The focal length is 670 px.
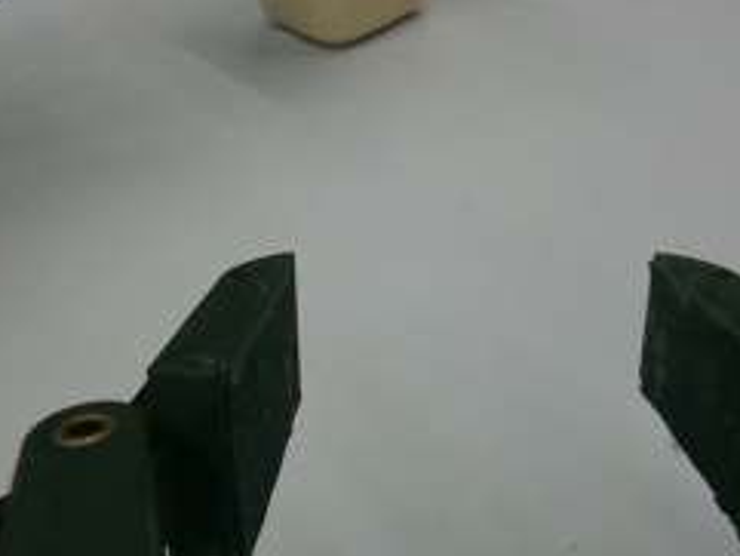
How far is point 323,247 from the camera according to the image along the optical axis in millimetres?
258

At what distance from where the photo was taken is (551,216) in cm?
25.4

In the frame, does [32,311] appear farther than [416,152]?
No

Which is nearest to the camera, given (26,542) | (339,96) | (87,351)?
(26,542)

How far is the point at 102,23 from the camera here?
438mm

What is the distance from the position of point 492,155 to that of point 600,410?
132mm

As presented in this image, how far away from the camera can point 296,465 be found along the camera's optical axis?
0.194 meters

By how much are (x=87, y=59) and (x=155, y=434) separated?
386 mm

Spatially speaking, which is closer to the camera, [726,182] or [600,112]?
[726,182]

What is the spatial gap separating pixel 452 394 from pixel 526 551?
0.051m

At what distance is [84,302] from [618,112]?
0.786ft

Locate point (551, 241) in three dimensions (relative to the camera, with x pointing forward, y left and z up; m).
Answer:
(0.245, -0.068, 0.014)

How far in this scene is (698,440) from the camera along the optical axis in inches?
3.31

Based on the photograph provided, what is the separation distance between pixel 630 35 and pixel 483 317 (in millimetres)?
218

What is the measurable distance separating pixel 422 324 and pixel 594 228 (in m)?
0.078

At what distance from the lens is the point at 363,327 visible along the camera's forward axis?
0.227 meters

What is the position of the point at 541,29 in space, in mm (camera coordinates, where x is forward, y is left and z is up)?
(366, -97, 140)

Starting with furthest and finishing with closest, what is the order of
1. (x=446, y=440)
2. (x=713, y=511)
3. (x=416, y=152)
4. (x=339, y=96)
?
(x=339, y=96) → (x=416, y=152) → (x=446, y=440) → (x=713, y=511)

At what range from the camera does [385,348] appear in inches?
8.63

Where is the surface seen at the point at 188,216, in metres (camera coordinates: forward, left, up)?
(0.282, 0.074, 0.026)

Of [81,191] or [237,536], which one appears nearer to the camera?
[237,536]

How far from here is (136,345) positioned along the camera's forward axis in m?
0.234

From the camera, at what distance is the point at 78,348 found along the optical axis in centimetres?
23.6
